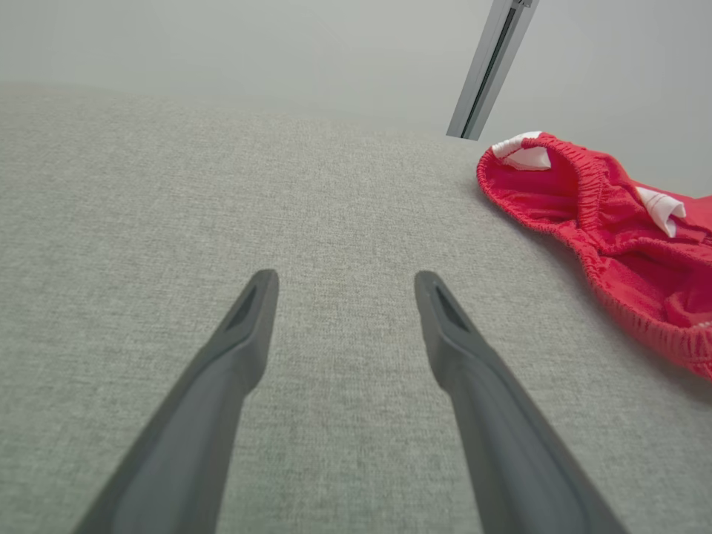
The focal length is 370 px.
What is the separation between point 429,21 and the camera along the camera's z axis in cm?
54.6

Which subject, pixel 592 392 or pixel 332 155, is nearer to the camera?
pixel 592 392

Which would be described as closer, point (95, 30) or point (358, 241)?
point (358, 241)

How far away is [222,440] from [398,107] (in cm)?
65.7

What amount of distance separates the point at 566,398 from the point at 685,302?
9.3 cm

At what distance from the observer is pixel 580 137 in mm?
671

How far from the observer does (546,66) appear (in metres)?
0.593

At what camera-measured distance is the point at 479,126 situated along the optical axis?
0.665 metres

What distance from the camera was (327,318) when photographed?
16.2 cm

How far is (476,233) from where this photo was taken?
8.96 inches

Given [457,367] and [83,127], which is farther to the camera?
[83,127]

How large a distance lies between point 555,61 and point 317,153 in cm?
55.1

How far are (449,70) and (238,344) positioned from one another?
2.145 feet

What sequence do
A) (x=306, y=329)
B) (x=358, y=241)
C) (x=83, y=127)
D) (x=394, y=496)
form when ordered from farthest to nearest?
1. (x=83, y=127)
2. (x=358, y=241)
3. (x=306, y=329)
4. (x=394, y=496)

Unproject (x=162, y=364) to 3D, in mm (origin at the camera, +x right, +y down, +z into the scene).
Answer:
(-72, 36, 136)

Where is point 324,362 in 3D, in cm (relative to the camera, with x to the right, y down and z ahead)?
(-1.2, 3.8, 14.8)

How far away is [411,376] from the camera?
0.150 m

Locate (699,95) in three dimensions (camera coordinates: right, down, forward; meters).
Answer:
(0.625, -0.311, 0.611)

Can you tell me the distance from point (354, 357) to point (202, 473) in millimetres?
93

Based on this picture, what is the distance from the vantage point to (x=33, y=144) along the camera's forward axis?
0.230 metres

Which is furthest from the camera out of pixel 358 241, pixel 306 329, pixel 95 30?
pixel 95 30

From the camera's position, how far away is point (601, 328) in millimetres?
186

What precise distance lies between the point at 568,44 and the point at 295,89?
1.515 ft
